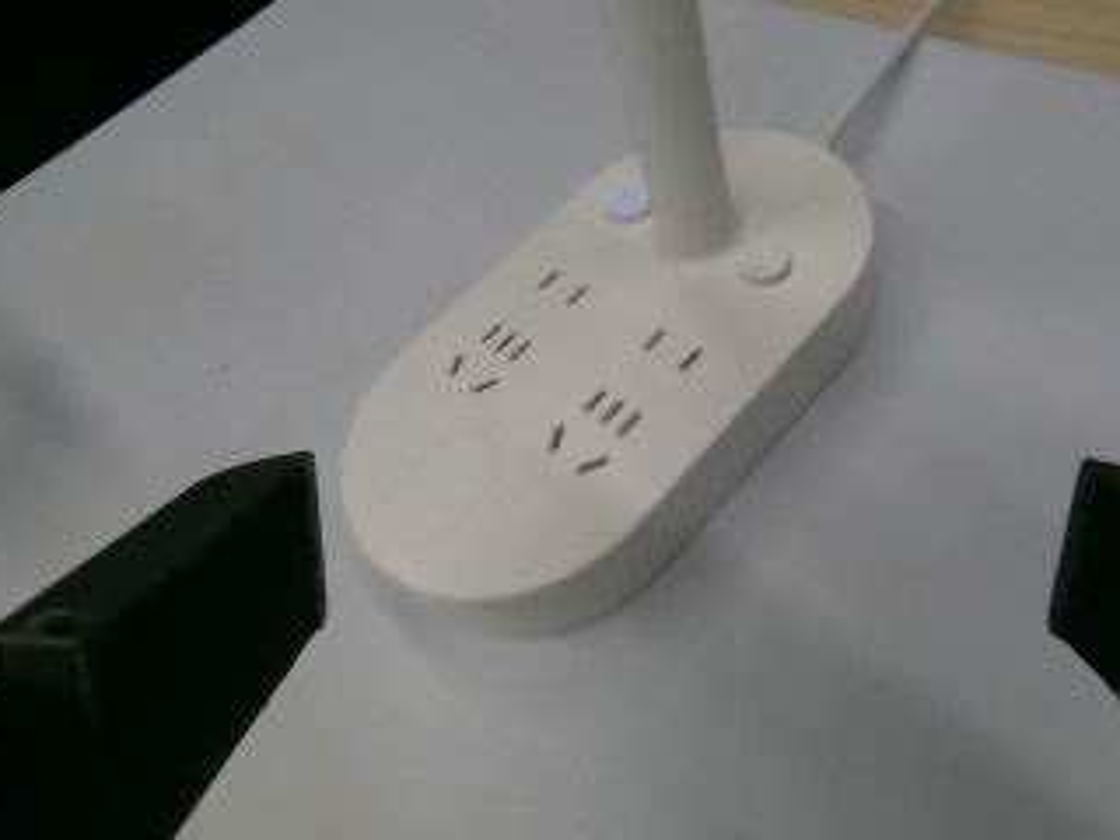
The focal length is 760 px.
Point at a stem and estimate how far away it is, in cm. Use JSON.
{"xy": [666, 113], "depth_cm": 18.2}
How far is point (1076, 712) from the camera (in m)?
0.162
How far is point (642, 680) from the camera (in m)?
0.190
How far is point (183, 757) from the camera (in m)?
0.065
